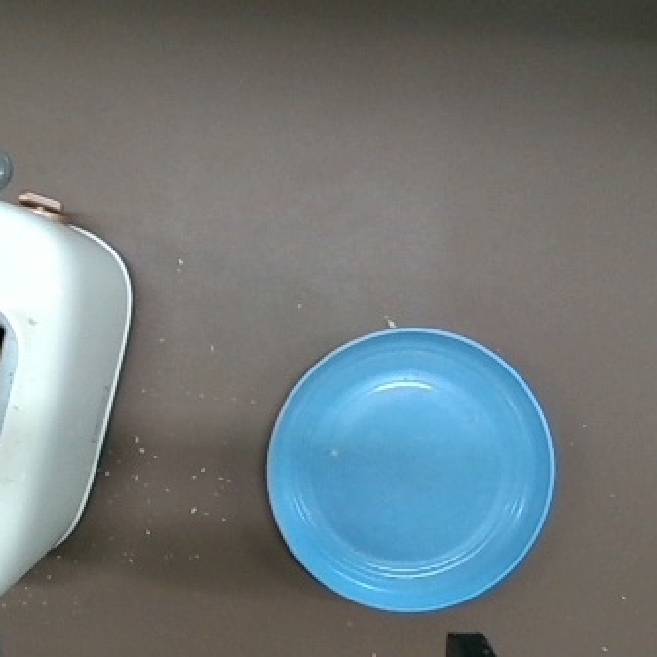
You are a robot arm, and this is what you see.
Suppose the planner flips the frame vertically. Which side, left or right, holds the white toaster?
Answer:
Left
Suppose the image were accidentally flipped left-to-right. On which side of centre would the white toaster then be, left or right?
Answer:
Right
